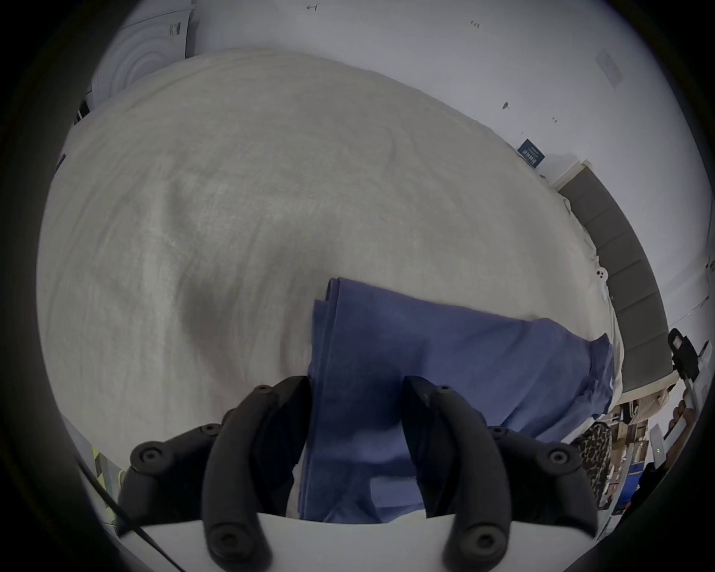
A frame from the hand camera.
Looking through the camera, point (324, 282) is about 0.13 m away.
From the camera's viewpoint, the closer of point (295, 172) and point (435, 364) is point (435, 364).
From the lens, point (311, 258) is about 0.13 m away.
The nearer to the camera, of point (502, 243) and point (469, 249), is point (469, 249).
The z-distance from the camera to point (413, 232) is 0.17 m.
